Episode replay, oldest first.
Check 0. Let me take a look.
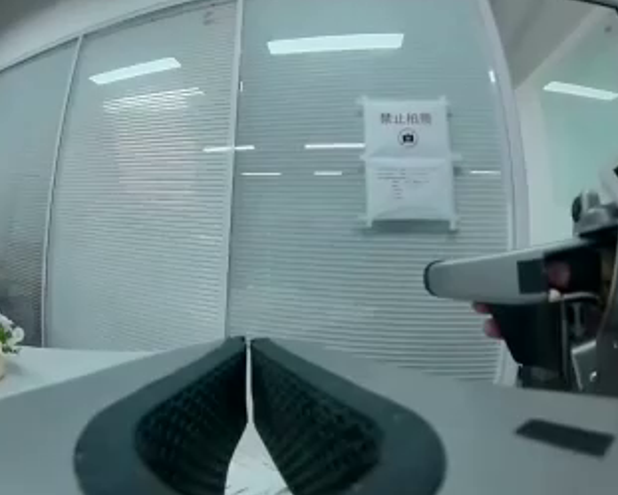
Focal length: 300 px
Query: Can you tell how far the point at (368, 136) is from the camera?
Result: Approximately 1.11 meters.
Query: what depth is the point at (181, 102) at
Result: Maybe 1.20 meters.
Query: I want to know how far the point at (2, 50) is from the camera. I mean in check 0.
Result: The camera is 1.38 meters from the point at (2, 50).
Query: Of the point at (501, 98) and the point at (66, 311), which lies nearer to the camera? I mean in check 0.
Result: Pretty sure it's the point at (501, 98).
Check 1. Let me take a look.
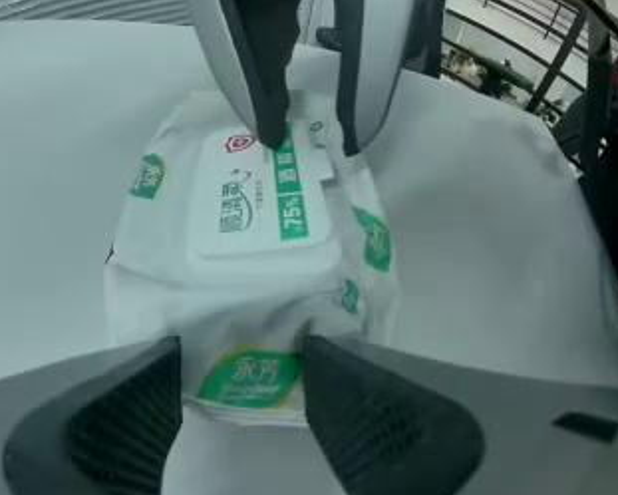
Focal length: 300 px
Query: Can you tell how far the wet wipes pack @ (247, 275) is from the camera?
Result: Maybe 0.13 meters.
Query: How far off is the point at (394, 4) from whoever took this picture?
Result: 0.09 meters from the camera.
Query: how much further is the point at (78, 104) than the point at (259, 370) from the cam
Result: 0.08 meters, approximately.
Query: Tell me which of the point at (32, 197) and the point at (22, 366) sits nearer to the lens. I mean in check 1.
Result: The point at (22, 366), I think.
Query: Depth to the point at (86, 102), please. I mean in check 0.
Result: Approximately 1.28 meters.
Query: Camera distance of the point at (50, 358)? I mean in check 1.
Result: I'd estimate 0.10 meters.
